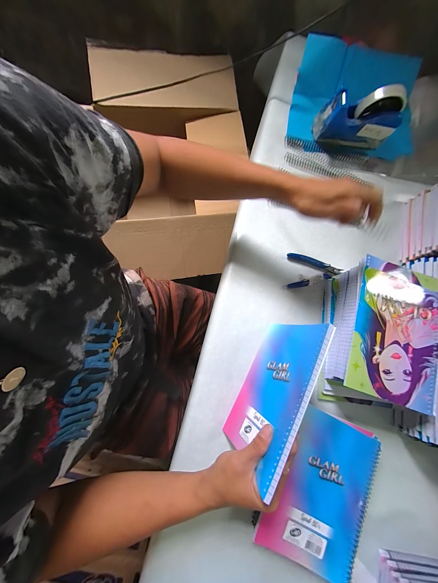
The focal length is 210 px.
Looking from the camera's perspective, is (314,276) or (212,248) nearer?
(314,276)

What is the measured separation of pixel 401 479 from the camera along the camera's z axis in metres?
0.373

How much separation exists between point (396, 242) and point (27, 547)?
28.29 inches

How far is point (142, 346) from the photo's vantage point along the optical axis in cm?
33.9

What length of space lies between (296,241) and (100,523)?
0.510 m

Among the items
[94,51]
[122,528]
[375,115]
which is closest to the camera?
[122,528]

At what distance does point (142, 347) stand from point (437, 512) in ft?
1.925

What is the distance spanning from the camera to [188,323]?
522mm

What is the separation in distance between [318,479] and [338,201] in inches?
15.97

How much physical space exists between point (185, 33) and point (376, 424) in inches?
52.03

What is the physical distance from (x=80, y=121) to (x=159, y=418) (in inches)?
19.04

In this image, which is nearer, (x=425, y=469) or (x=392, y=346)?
(x=392, y=346)

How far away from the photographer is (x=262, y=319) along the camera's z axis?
0.391 meters

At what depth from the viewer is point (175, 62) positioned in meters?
0.605

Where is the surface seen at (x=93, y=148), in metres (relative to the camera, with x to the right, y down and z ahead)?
(-0.112, -0.128, 0.189)

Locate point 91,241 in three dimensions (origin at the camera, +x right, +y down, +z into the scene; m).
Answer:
(-0.128, -0.050, 0.211)

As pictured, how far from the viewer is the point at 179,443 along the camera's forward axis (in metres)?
0.332

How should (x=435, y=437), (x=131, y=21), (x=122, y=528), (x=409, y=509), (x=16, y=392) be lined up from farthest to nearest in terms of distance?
(x=131, y=21), (x=409, y=509), (x=435, y=437), (x=122, y=528), (x=16, y=392)

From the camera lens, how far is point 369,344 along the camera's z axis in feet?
1.063

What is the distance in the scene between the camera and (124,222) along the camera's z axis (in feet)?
1.734

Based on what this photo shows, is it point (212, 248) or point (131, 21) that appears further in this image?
point (131, 21)

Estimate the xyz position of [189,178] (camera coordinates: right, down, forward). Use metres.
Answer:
(-0.043, -0.164, 0.306)

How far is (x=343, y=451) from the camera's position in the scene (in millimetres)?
336
